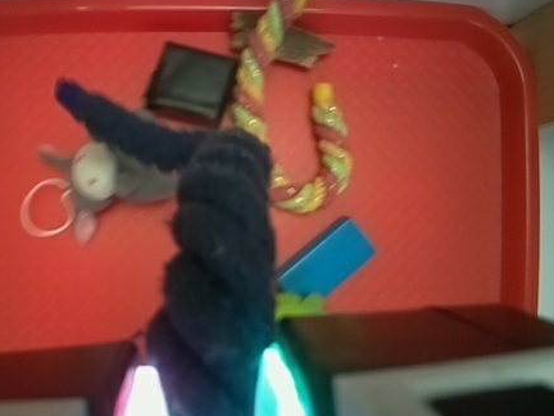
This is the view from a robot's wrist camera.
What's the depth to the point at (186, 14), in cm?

About 25.0 cm.

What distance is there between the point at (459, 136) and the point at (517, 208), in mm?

About 60 mm.

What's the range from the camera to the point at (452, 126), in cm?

About 29.5 cm.

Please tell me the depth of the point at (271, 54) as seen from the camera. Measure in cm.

About 25.6 cm.

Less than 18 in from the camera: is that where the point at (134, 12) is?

Yes.

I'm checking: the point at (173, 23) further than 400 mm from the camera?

No.

